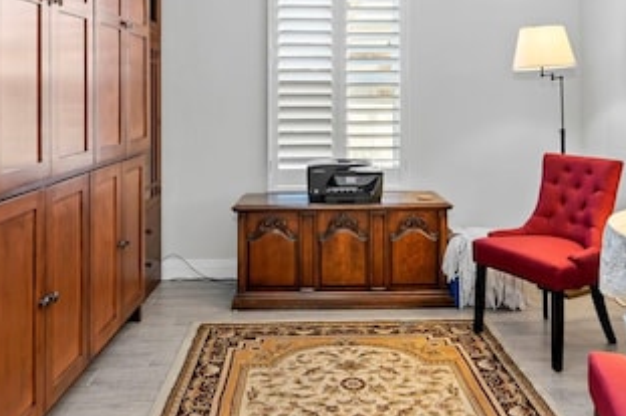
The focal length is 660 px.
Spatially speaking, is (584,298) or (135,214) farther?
(584,298)

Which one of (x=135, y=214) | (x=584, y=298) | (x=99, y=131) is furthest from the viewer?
(x=584, y=298)

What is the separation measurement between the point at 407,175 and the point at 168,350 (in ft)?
6.74

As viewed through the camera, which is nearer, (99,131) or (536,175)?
(99,131)

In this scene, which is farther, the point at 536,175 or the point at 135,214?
the point at 536,175

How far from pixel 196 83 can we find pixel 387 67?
4.29ft

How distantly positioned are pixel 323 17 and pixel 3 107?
2719 millimetres

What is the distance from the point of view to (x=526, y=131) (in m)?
4.54

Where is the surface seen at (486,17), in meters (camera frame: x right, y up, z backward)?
(1.20, 1.33, -4.44)

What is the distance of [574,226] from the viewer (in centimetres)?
341

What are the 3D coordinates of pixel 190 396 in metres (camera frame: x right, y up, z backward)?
(-0.51, -0.77, -2.81)

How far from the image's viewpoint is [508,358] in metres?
3.18

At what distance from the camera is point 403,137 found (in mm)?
4498

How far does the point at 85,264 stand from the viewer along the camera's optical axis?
2.81 m

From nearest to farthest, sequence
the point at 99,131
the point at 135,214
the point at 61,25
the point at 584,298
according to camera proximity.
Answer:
the point at 61,25 → the point at 99,131 → the point at 135,214 → the point at 584,298

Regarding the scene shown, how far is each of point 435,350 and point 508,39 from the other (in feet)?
7.68

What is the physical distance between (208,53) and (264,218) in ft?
4.18

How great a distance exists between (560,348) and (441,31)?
234 centimetres

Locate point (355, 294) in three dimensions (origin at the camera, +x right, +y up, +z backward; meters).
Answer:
(0.25, -0.51, -3.97)

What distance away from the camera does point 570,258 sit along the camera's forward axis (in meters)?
3.05

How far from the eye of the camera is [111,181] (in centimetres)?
310

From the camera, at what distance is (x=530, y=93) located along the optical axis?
4.51m

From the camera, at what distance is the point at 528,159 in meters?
4.56
